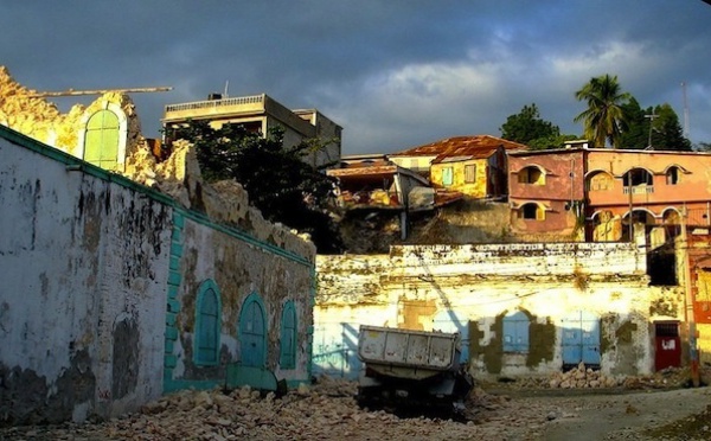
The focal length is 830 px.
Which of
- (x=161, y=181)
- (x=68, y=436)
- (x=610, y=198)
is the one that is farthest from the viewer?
(x=610, y=198)

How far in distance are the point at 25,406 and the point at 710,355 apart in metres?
27.0

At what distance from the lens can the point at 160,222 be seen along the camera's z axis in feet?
48.6

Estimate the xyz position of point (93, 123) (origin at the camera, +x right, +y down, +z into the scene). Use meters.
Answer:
(-6.14, -2.26, 19.38)

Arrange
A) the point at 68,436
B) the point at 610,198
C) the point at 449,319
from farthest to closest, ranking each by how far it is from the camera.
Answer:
the point at 610,198 → the point at 449,319 → the point at 68,436

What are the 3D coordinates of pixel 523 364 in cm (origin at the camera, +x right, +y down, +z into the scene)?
(648, 557, 3200)

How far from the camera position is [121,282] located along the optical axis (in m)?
13.5

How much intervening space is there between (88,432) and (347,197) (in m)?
38.2

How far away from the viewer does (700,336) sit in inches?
1243

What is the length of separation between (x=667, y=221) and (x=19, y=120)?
35.7 metres

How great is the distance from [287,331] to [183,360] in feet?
21.9

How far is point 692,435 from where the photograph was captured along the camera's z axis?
14062 mm

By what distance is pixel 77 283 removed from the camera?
40.5ft

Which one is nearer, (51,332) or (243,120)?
(51,332)

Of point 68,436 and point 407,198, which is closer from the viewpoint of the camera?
point 68,436

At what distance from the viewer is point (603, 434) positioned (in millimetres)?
15477

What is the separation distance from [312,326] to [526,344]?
10.9 metres

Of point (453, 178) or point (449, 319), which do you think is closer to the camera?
point (449, 319)

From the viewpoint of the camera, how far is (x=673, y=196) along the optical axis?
4491cm

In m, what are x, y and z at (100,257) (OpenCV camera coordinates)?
(-3.98, 0.58, 12.90)

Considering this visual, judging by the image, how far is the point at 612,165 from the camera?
46.4 m

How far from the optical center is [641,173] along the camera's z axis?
4638 cm

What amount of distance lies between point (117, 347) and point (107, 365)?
0.40 metres
